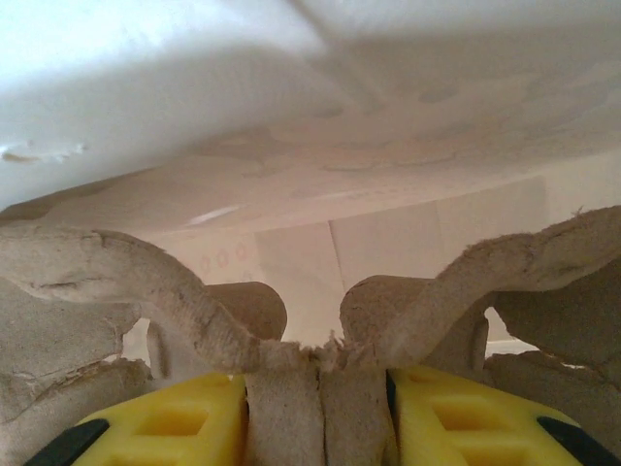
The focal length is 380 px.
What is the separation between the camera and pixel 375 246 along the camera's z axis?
0.931ft

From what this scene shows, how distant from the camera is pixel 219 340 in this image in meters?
0.067

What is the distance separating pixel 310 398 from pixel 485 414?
0.031 meters

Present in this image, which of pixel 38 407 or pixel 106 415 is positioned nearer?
pixel 106 415

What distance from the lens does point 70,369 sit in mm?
97

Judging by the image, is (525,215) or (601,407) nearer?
(601,407)

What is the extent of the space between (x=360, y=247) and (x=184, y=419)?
0.740 ft

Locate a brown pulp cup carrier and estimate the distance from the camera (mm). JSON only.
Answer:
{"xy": [116, 272], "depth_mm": 68}

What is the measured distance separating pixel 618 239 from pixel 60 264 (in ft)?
0.344

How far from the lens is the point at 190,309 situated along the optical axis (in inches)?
2.64

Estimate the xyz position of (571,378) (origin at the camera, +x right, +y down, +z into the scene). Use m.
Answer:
(0.068, 0.036, 0.098)

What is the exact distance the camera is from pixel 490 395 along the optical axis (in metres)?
0.069

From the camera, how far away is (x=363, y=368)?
68 mm

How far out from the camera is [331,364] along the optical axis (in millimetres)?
67

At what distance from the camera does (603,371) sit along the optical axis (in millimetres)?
95

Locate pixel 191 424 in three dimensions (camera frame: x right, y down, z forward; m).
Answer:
(-0.022, 0.034, 0.070)

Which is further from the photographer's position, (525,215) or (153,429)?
(525,215)
